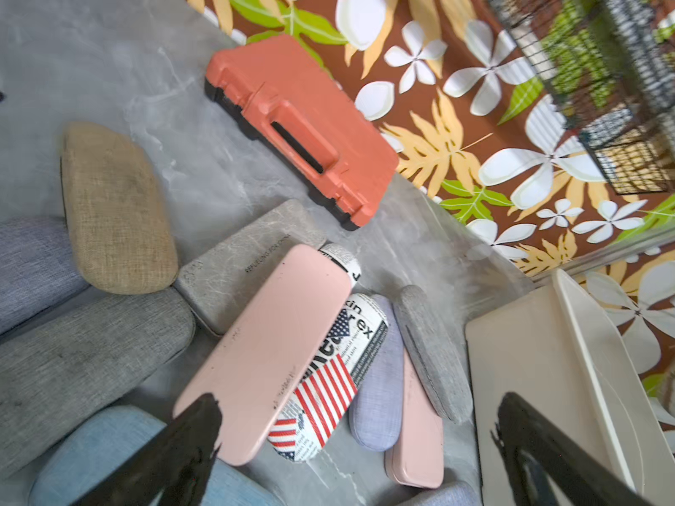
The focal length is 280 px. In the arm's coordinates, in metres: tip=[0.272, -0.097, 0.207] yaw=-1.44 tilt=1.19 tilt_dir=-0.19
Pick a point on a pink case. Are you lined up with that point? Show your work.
Pink case: at (270, 351)
Going straight down, the gripper lands at: (199, 439)
Error right in the picture ≈ 0.022 m
Error up in the picture ≈ 0.055 m
Picture right, in the arm's axes = (cos(yaw), sin(yaw)) = (cos(-1.44), sin(-1.44)) = (0.130, -0.991)
Picture up, in the arm's axes = (-sin(yaw), cos(yaw)) = (0.991, 0.130)
Move = error right × picture right + error up × picture up = 0.022 × (0.130, -0.991) + 0.055 × (0.991, 0.130) = (0.057, -0.015) m
Target = tip + move = (0.272, -0.097) + (0.057, -0.015) = (0.329, -0.112) m
Length of the move = √(0.057² + (-0.015)²) = 0.059 m
Lined up (within 0.02 m)? 0.059 ≥ 0.02, so no
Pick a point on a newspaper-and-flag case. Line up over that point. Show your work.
Newspaper-and-flag case: at (332, 385)
Going straight down, the gripper lands at: (199, 439)
Error right in the picture ≈ 0.091 m
Error up in the picture ≈ 0.041 m
Picture right, in the arm's axes = (cos(yaw), sin(yaw)) = (cos(-1.44), sin(-1.44)) = (0.130, -0.991)
Picture up, in the arm's axes = (-sin(yaw), cos(yaw)) = (0.991, 0.130)
Move = error right × picture right + error up × picture up = 0.091 × (0.130, -0.991) + 0.041 × (0.991, 0.130) = (0.052, -0.085) m
Target = tip + move = (0.272, -0.097) + (0.052, -0.085) = (0.324, -0.182) m
Length of the move = √(0.052² + (-0.085)²) = 0.100 m
Lined up before moving (within 0.02 m)? 0.100 ≥ 0.02, so no
